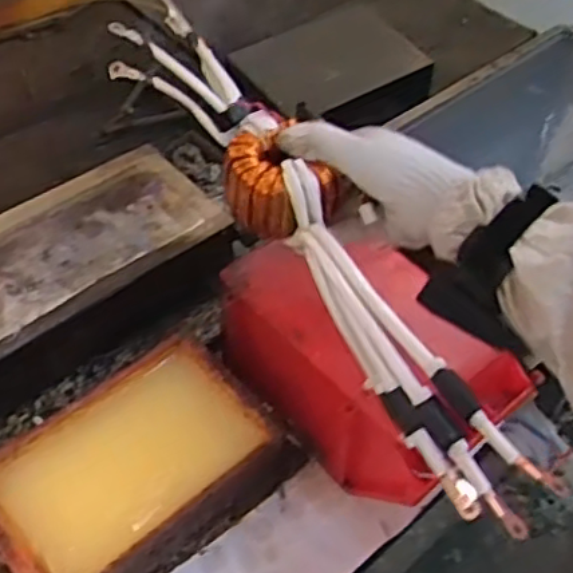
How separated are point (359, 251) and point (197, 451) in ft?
0.684

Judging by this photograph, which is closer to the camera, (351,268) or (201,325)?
(351,268)

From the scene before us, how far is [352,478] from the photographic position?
62.9 centimetres

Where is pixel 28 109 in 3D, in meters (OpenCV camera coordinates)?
(-0.313, -0.217, 0.966)

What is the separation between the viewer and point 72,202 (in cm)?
73.2

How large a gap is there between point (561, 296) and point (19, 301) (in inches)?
17.18

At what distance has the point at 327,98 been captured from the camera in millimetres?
892

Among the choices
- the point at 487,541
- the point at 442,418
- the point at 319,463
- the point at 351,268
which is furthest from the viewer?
the point at 487,541

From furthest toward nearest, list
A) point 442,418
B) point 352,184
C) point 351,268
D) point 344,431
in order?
point 344,431, point 352,184, point 351,268, point 442,418

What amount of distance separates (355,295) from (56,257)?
0.317 m

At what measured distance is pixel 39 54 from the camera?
104.4 cm

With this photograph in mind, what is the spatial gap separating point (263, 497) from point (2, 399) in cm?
23.9

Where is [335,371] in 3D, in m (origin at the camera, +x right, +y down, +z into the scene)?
(0.037, 0.063, 0.579)

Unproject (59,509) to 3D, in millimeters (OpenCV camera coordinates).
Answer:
(-162, 159, 578)

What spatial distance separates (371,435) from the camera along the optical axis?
0.572 metres

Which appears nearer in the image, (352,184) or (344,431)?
(352,184)

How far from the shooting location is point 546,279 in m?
0.444

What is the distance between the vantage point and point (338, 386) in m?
0.576

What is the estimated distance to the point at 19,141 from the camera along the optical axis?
3.029 feet

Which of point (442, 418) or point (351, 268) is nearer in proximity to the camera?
point (442, 418)

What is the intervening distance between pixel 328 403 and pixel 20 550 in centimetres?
23.3

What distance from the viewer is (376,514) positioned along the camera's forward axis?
62.5 centimetres

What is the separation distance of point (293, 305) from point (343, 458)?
127mm
